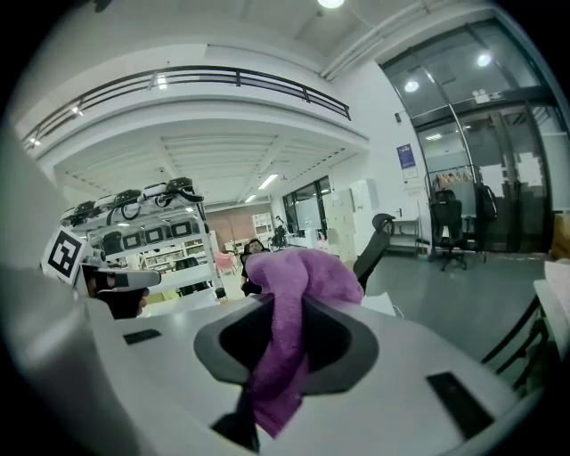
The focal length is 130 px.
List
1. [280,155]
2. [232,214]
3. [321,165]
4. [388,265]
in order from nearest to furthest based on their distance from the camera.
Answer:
[388,265] < [280,155] < [321,165] < [232,214]

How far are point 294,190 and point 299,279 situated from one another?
5.41 metres

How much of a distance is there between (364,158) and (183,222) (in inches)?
141.09

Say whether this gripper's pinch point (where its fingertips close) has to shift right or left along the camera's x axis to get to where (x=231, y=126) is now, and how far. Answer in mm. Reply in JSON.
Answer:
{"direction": "left", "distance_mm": 674}

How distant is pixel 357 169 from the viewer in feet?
9.48

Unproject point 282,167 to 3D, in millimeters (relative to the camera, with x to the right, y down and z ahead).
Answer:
(-186, -1801, 3719)

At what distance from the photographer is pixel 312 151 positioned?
300.1cm

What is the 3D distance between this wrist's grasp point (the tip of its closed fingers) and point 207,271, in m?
1.55

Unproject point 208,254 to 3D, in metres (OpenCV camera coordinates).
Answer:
(-0.784, 0.242, 1.190)

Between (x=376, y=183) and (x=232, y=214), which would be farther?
(x=232, y=214)

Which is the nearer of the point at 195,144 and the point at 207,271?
the point at 207,271

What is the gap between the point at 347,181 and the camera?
3.20 metres

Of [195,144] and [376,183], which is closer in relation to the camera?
[195,144]

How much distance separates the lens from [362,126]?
8.043 feet

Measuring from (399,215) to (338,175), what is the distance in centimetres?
185.4

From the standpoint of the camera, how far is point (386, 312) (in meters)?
0.36

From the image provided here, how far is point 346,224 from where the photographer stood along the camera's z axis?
120.03 inches

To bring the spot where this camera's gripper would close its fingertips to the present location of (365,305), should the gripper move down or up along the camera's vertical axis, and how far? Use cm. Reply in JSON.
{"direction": "down", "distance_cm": 24.1}

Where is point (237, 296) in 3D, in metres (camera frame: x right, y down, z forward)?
(-1.067, 1.375, 2.509)

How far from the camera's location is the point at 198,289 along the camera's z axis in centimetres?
174.2

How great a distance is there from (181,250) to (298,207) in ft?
18.01

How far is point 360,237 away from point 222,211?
5.08m

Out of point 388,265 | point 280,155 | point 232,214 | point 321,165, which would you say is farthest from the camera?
point 232,214

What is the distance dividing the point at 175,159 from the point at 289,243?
5.21m

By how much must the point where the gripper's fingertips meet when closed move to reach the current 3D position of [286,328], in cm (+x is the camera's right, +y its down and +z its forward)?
(0.5, 1.7, -2.4)

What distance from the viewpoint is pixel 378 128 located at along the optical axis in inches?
85.41

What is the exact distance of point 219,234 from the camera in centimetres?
522.7
